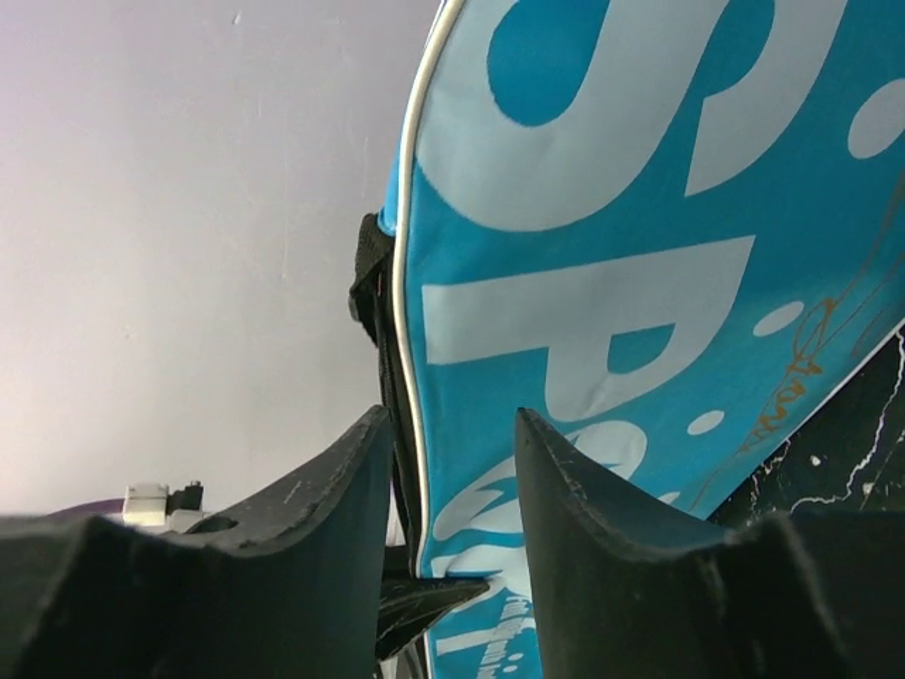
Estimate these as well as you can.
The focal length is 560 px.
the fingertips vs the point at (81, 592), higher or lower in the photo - higher
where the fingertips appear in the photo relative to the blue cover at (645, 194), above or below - below
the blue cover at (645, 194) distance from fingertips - 75 mm
